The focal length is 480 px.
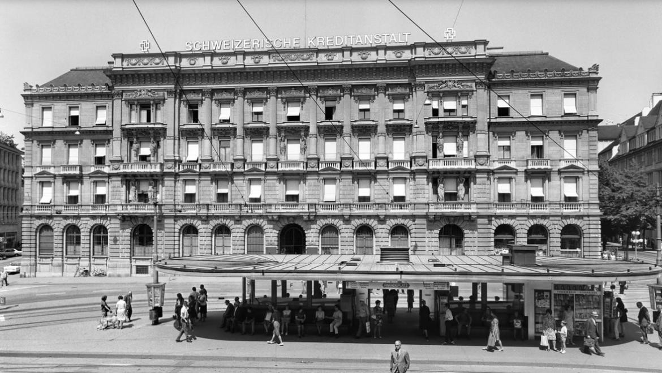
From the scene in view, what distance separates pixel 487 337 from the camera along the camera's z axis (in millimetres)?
23797

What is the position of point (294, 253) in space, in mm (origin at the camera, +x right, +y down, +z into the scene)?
(-3670, 6714, 48625)

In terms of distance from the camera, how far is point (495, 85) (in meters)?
48.0

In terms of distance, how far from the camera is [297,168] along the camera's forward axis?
158ft

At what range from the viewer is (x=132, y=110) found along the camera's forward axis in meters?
50.6

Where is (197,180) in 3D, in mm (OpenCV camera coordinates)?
(-13786, -583, 49812)

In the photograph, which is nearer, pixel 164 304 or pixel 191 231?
pixel 164 304

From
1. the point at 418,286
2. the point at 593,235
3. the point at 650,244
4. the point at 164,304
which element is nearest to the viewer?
the point at 418,286

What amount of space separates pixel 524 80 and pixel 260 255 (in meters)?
32.2

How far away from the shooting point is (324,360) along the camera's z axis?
66.1 ft

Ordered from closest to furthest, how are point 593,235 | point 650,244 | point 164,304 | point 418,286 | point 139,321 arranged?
1. point 418,286
2. point 139,321
3. point 164,304
4. point 593,235
5. point 650,244

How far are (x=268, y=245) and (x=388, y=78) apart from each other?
20.5m

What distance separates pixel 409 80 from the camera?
4800cm

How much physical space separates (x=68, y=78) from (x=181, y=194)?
828 inches

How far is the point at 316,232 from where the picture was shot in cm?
4775

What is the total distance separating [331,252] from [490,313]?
26367 millimetres

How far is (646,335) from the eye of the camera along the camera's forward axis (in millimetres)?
23000

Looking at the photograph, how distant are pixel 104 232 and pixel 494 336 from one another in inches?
1715

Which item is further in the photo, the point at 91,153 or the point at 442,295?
the point at 91,153

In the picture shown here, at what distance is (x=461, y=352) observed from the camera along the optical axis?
21.0 m

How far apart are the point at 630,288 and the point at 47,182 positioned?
5948 cm

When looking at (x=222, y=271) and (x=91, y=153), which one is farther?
(x=91, y=153)

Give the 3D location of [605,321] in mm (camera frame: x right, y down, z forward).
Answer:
(13830, 6808, 24344)
